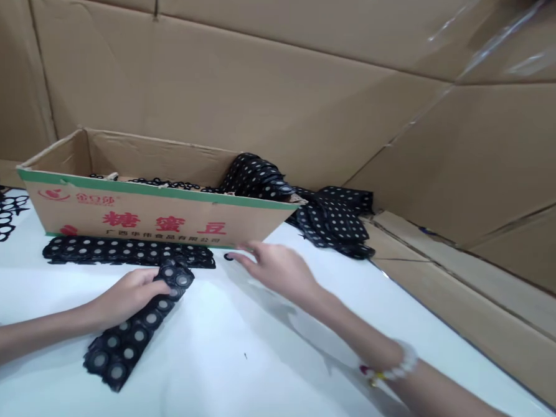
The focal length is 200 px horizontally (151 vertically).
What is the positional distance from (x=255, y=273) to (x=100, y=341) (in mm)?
211

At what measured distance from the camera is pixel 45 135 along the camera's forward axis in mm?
292

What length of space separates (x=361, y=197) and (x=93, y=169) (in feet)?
2.515

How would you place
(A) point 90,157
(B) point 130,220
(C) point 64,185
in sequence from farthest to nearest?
(A) point 90,157
(B) point 130,220
(C) point 64,185

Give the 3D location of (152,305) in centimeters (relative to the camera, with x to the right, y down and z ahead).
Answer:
(-13.0, 15.1, 19.3)

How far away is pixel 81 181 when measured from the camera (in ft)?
0.554

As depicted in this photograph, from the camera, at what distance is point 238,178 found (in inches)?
18.83

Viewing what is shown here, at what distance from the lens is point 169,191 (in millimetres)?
234

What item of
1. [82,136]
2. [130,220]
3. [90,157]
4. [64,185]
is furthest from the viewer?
[90,157]

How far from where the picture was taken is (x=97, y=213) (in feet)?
0.691

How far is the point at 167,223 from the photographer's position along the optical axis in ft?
0.908

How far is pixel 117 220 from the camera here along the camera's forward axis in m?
0.235

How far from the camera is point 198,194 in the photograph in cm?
25.7

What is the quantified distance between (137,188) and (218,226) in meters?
0.158

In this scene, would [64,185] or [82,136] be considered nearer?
[64,185]

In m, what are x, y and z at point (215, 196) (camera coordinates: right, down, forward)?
(-0.077, -0.023, 0.272)

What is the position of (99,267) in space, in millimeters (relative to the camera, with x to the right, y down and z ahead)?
(-245, 122, 217)

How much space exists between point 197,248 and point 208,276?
0.065 metres

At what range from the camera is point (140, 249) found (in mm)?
271

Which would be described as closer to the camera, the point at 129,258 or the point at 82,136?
the point at 129,258

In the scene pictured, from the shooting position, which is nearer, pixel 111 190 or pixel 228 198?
pixel 111 190

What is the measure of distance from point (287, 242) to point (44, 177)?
0.510m

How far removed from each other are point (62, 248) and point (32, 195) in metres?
0.118
